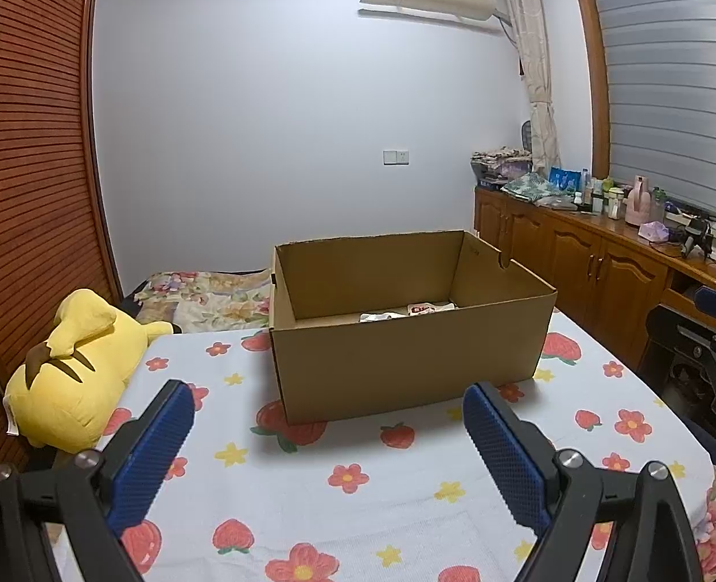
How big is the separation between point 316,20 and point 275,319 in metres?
2.15

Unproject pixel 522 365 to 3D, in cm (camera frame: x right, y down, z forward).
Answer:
(19.7, 8.9, 38.3)

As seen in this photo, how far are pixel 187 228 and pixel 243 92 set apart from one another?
925 millimetres

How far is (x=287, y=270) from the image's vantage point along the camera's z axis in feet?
1.69

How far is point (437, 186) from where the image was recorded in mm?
2273

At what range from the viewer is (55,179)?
714 millimetres

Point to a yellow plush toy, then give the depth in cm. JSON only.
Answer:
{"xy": [75, 370], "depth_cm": 47.8}

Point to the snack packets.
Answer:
(411, 310)

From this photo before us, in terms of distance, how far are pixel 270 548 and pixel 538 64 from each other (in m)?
2.49

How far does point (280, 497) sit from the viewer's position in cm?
26.6

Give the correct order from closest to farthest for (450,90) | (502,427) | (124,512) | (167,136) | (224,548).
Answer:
(124,512)
(502,427)
(224,548)
(167,136)
(450,90)

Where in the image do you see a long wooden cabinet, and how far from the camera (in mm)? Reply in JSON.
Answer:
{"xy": [591, 255], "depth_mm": 1354}

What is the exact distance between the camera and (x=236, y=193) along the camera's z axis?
201.3cm

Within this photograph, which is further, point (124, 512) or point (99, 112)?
point (99, 112)

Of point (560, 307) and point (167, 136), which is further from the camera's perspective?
point (167, 136)

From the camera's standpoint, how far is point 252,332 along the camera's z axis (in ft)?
1.70

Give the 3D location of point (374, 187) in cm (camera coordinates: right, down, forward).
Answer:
(11.0, -66.1, 219.2)

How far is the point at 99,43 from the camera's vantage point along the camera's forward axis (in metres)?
1.36

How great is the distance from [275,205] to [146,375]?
182.4 cm

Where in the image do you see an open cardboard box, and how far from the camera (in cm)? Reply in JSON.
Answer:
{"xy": [408, 370], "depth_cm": 34.1}

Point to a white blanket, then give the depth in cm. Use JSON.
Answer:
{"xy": [333, 525], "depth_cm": 24.2}

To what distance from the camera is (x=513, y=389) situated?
0.39 metres

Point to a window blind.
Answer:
(695, 94)
